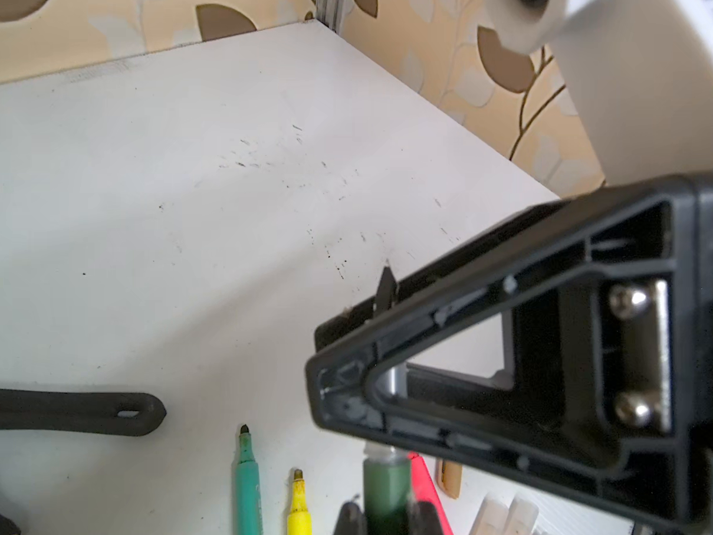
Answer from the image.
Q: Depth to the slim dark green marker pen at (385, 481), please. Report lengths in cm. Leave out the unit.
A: 8.3
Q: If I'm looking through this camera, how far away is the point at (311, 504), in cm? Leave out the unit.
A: 25.8
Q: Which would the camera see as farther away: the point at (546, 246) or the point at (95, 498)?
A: point at (95, 498)
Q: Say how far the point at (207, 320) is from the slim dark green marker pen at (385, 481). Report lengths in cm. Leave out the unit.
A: 27.5
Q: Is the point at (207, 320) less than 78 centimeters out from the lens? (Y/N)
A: Y
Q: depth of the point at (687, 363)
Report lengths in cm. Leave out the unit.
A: 6.8
